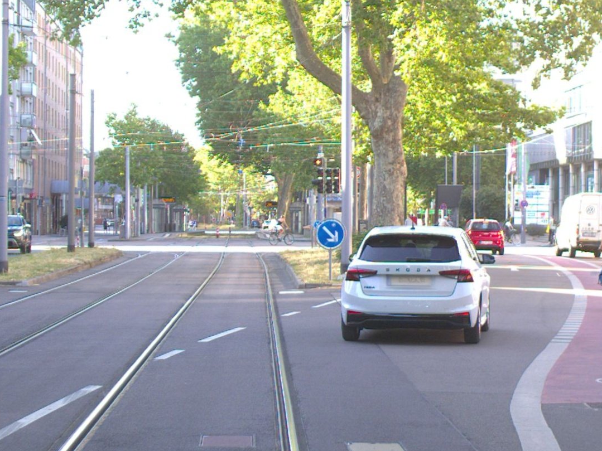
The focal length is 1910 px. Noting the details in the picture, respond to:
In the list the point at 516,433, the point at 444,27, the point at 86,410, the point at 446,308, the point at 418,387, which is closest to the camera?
the point at 516,433

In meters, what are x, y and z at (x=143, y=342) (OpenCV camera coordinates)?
(-1.92, 1.41, 23.28)

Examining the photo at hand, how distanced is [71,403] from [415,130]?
1544 inches

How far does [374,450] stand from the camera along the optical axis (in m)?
12.6

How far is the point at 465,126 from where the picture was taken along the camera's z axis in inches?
2440

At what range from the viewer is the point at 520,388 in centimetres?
1776

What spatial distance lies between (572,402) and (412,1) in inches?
1174

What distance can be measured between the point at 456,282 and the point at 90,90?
4628cm

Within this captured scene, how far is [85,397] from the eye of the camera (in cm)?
1598

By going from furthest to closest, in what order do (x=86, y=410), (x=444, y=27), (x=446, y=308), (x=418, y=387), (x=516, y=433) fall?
(x=444, y=27) → (x=446, y=308) → (x=418, y=387) → (x=86, y=410) → (x=516, y=433)

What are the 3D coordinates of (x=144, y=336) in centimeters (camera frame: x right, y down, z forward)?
(-199, 140, 2436)

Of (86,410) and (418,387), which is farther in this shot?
(418,387)

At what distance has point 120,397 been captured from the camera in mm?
16224

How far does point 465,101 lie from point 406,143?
6686 mm

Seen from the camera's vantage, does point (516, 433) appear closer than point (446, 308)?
Yes

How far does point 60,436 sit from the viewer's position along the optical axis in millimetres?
13278

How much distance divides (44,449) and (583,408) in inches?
206

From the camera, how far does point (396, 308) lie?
2263 centimetres

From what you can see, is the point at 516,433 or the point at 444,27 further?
the point at 444,27

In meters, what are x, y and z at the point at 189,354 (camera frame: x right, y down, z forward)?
(-1.23, 1.43, 21.28)

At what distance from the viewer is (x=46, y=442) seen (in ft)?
42.2

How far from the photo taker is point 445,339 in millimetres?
24004

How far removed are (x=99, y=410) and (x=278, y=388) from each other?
7.78ft
